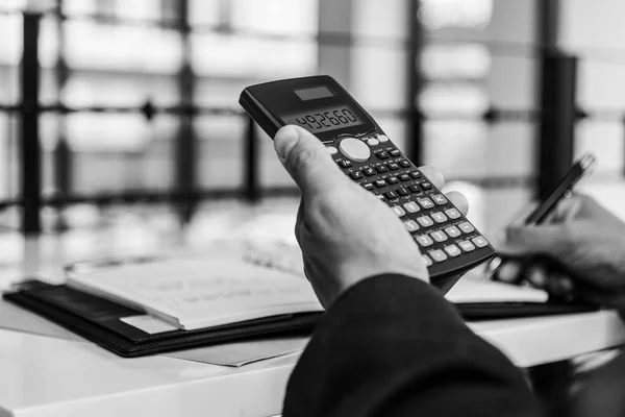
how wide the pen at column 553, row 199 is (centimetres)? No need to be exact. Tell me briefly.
The pen at column 553, row 199 is approximately 1 centimetre in width.
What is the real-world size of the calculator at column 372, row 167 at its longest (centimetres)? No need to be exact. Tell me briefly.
The span of the calculator at column 372, row 167 along its longest direction is 17 centimetres.
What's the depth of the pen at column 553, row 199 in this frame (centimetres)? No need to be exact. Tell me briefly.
The pen at column 553, row 199 has a depth from the camera of 98 centimetres.
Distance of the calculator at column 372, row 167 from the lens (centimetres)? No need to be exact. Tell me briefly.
The camera is separated from the calculator at column 372, row 167 by 82 centimetres.
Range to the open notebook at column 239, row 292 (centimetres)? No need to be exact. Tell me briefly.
The camera sees the open notebook at column 239, row 292 at a depth of 86 centimetres.
